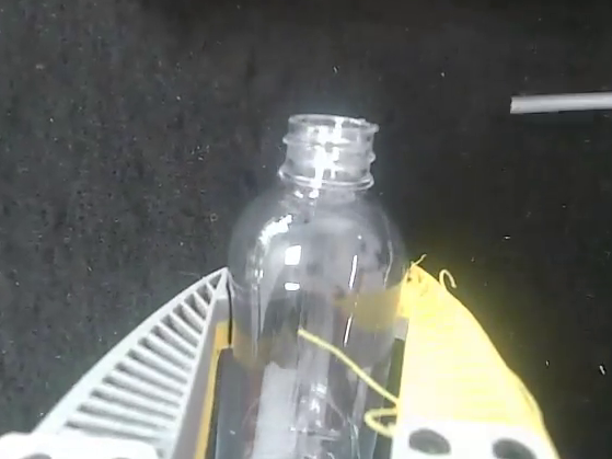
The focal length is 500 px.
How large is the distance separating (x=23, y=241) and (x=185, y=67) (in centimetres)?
8.4

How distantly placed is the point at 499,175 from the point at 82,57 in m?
0.148

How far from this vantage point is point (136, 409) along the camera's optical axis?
0.283ft

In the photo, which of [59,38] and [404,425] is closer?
[404,425]

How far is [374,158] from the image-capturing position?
6.66 inches

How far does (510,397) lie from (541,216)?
3.81 inches

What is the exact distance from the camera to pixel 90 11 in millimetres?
169

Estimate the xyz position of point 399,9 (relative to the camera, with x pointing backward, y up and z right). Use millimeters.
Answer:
(-165, 73, 31)

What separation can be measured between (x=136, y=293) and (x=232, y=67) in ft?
0.280

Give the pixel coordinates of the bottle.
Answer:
(320, 231)

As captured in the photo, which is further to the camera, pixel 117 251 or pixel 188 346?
pixel 117 251

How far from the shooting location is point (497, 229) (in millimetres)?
169

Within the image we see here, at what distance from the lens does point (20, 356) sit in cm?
18.0

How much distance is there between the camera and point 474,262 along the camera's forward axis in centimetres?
17.0

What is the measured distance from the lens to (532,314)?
171mm

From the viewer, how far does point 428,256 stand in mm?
171

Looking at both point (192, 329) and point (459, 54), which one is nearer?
point (192, 329)

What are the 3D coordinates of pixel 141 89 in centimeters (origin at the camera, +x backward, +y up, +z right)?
(-17.0, 4.8, -5.7)
